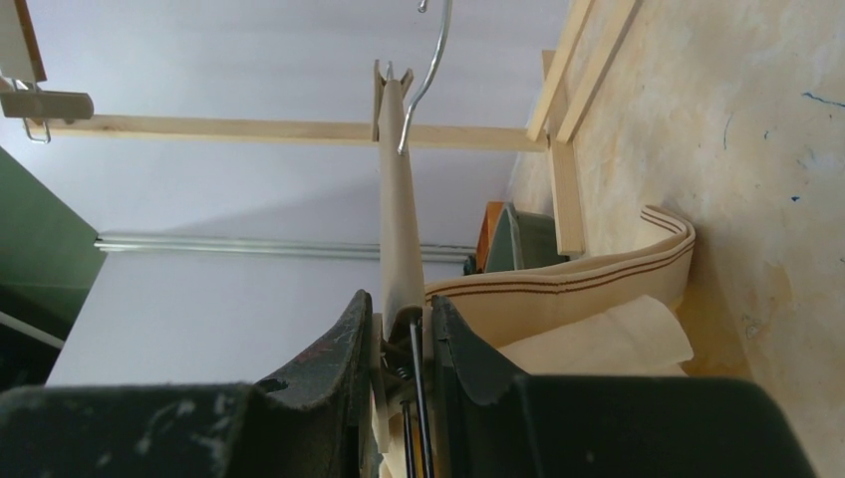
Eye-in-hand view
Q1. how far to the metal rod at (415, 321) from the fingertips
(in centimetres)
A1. 1.2

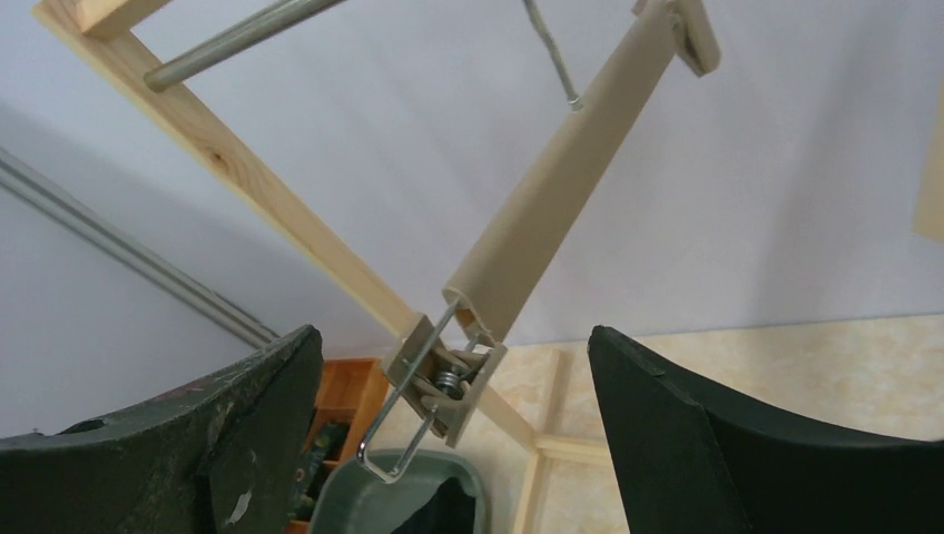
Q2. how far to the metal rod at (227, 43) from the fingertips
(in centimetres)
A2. 15.8

